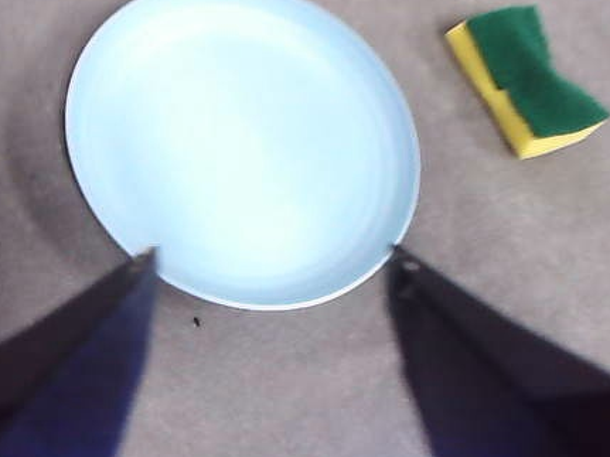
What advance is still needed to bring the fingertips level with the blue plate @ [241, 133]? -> 23.9 cm along the approach axis.
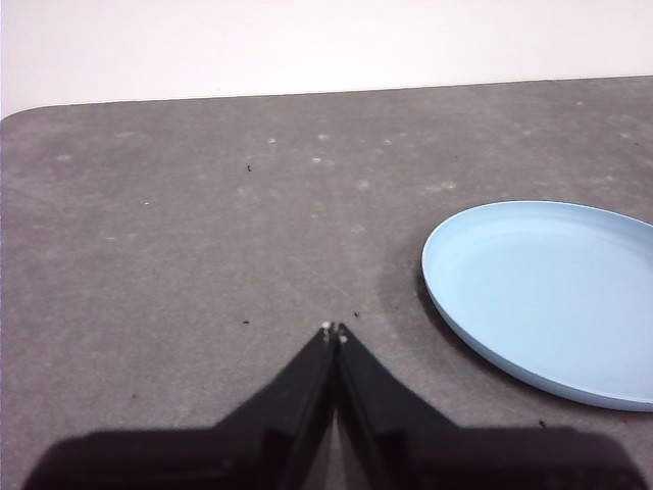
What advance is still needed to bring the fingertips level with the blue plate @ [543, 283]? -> 18.2 cm along the approach axis.
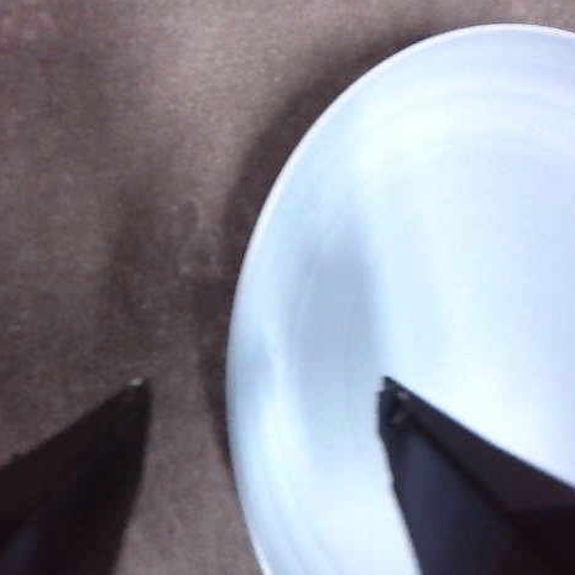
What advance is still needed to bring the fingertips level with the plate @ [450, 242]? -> 5.8 cm along the approach axis.
